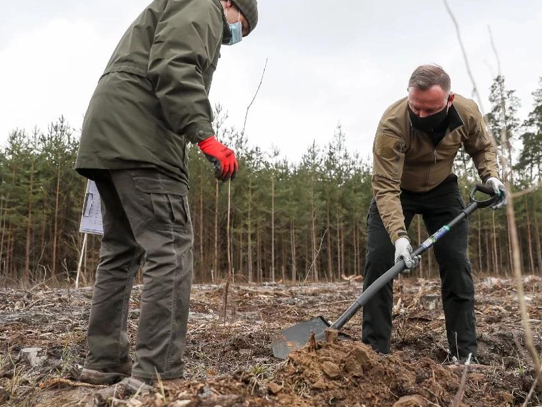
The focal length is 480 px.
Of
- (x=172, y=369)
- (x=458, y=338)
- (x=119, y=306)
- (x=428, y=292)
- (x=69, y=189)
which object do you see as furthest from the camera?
(x=69, y=189)

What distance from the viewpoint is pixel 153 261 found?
7.33 feet

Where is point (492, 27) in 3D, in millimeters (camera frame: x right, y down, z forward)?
(509, -404, 1048)

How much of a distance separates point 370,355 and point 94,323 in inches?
57.5

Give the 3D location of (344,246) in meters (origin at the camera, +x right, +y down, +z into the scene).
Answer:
(4.12, 2.39, 26.39)

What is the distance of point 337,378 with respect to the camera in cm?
192

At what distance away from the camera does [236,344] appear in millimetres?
3620

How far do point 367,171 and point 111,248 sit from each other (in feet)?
86.4

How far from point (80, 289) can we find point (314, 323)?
6.56m

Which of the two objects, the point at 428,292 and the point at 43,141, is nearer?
the point at 428,292

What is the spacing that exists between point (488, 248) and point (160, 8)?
3188 centimetres

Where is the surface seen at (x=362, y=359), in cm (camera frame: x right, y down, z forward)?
(39, 66, 199)

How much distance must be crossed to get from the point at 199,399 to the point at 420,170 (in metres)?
2.41

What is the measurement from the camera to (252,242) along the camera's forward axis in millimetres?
21222

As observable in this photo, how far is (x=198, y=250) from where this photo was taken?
71.9 feet

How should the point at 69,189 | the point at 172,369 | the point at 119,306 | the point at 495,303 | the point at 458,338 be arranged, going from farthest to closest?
1. the point at 69,189
2. the point at 495,303
3. the point at 458,338
4. the point at 119,306
5. the point at 172,369

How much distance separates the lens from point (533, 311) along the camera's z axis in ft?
17.6

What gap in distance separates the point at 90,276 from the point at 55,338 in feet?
42.7

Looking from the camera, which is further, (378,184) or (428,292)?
(428,292)

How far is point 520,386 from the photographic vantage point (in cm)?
214

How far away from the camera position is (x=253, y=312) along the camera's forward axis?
6148 millimetres

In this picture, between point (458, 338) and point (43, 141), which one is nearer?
point (458, 338)

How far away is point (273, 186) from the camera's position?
22.9 metres
